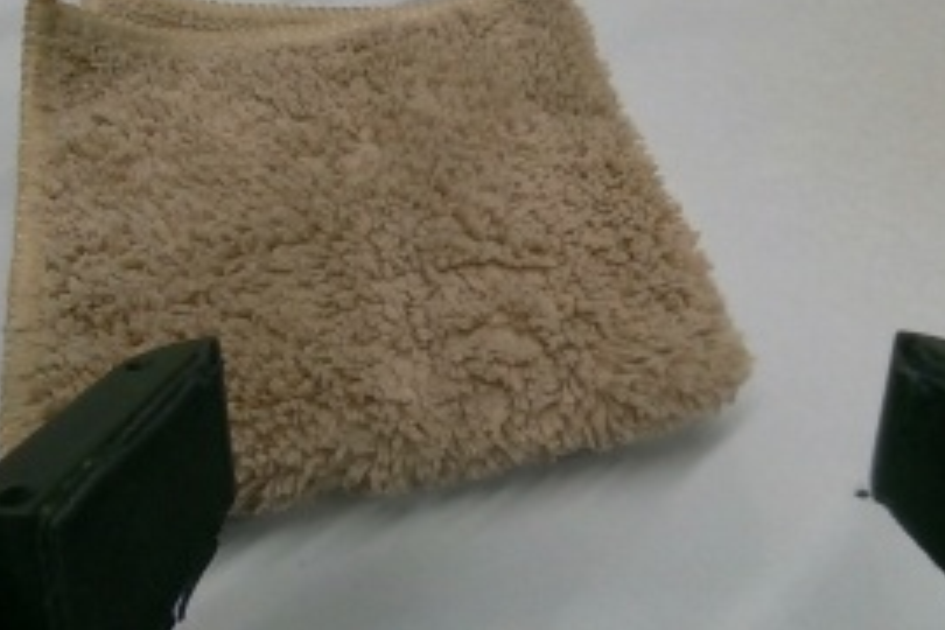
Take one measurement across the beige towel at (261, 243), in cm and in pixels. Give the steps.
Physical size ≈ 13.1 cm
Edge pixels: (15, 249), (694, 235)
Apparent size = √((694 − 15)² + (249 − 235)²) = 679 px
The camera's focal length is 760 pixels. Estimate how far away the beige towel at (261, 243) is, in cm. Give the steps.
Depth = focal length × physical size / apparent size = 760 × 13.1 / 679 = 14.7 cm
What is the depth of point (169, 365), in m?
0.08
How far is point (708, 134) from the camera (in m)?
0.20
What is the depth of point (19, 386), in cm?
11.7
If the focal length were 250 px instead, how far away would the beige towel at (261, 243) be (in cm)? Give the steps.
Depth = focal length × physical size / apparent size = 250 × 13.1 / 679 = 4.8 cm
